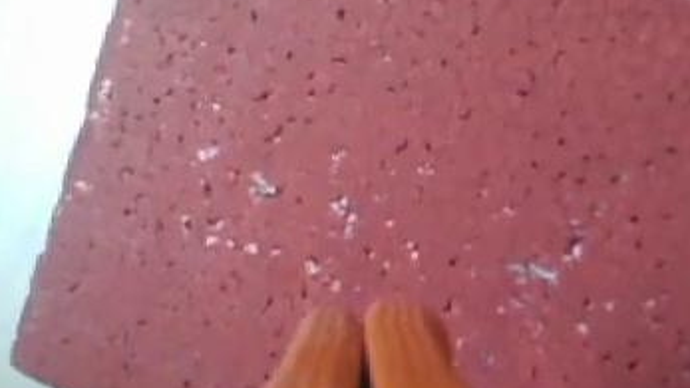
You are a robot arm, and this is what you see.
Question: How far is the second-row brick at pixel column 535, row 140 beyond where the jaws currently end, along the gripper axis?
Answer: ~5.0 cm

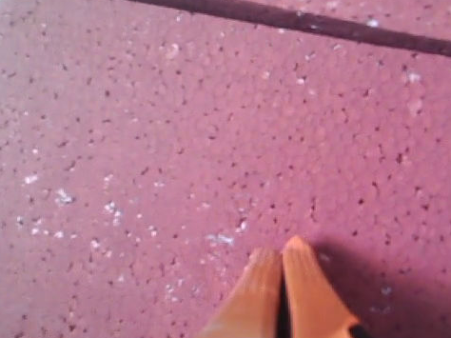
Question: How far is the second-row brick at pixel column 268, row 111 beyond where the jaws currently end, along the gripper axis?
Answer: ~2.6 cm

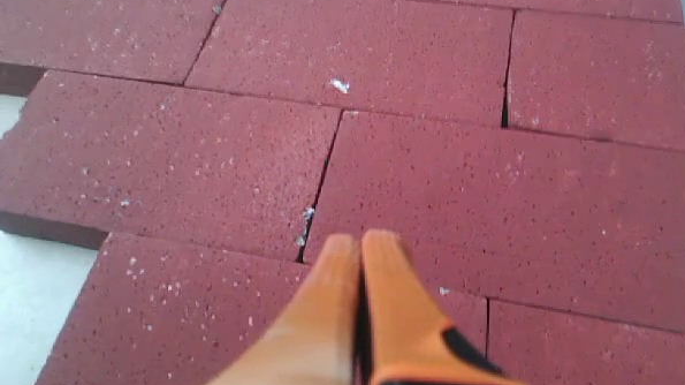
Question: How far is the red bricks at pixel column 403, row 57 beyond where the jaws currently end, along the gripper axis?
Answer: ~32.3 cm

